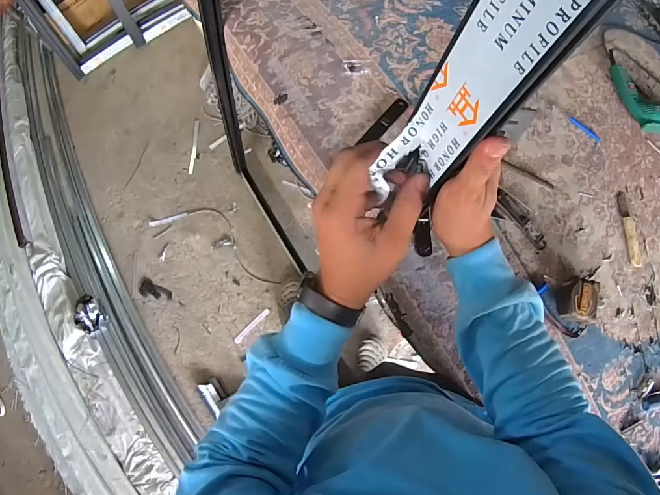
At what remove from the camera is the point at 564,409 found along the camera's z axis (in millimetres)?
310

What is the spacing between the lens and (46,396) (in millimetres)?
1301

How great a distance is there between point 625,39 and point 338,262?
3.711 feet

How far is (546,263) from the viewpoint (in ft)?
2.165

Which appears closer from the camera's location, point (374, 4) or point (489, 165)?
point (489, 165)

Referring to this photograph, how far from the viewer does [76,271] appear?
57.04 inches

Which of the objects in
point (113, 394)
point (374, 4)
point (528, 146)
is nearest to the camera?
point (528, 146)

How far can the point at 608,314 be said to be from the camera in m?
0.642

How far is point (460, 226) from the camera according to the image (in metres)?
0.327

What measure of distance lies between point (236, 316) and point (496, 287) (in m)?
1.198

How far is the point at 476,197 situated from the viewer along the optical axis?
1.002ft

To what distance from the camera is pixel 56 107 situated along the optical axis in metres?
1.624

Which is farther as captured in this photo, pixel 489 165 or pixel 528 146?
pixel 528 146

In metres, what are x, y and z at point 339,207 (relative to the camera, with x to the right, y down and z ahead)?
(0.007, -0.032, 0.326)

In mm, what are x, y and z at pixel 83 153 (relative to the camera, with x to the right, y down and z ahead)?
(-1134, -463, 1558)

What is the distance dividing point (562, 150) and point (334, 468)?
73.1 cm

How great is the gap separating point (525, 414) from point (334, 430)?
216 millimetres

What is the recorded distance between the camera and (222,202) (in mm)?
1477

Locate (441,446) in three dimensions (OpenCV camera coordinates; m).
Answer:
(0.103, 0.186, 0.331)

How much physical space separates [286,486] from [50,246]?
160.5 cm

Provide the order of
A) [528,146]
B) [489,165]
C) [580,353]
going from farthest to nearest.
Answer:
[528,146]
[580,353]
[489,165]

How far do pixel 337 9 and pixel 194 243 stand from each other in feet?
3.258
